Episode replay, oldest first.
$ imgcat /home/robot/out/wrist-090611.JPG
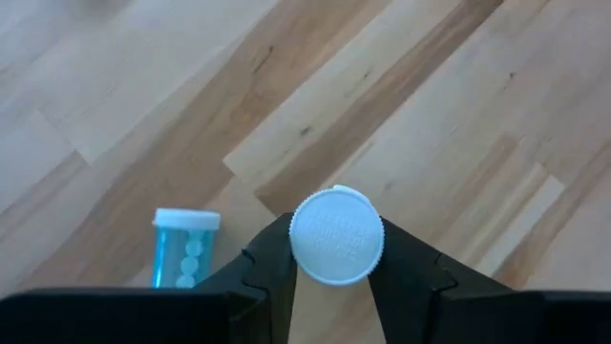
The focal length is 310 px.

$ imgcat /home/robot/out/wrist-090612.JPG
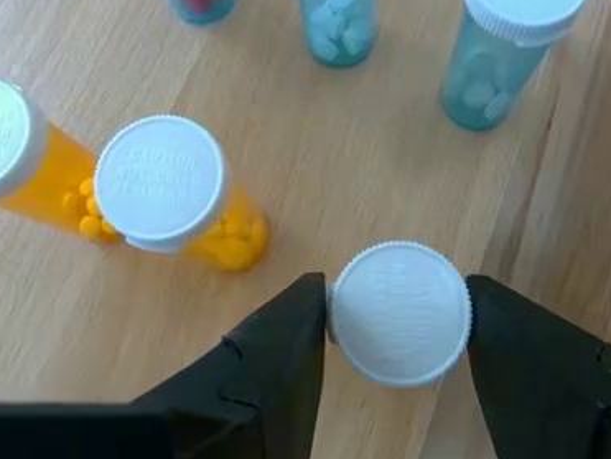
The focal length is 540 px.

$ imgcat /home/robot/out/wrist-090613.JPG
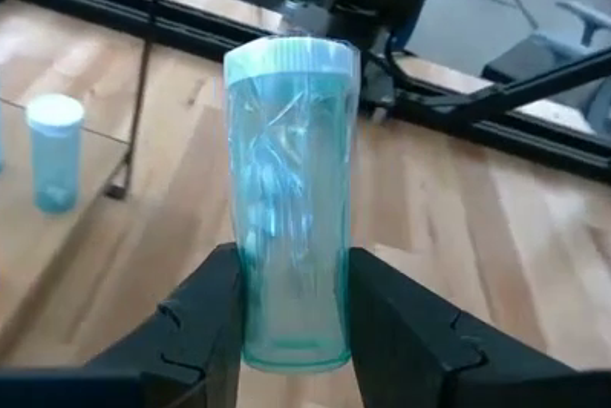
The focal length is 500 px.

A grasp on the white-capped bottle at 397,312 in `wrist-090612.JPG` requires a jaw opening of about 25 mm.
